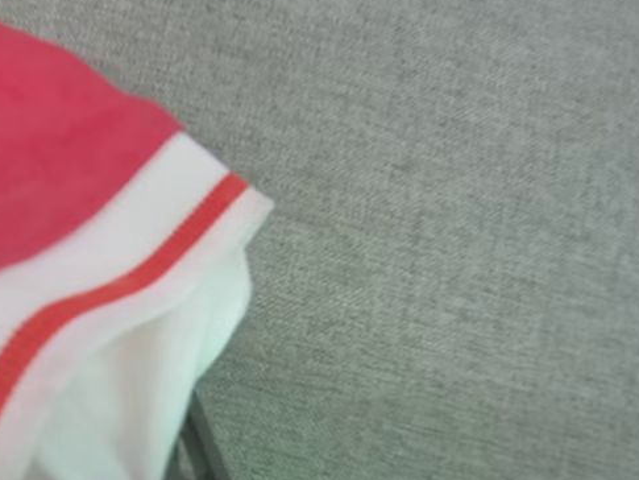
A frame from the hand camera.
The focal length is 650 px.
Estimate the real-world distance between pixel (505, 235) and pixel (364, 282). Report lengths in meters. 0.037 m
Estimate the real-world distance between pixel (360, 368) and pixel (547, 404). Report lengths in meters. 0.044 m
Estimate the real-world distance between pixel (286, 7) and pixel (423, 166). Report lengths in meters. 0.052 m
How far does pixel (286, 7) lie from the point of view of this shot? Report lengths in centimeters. 17.0 cm
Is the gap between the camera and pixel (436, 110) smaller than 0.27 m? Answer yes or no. Yes
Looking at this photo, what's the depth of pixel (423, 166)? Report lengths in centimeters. 17.0 cm
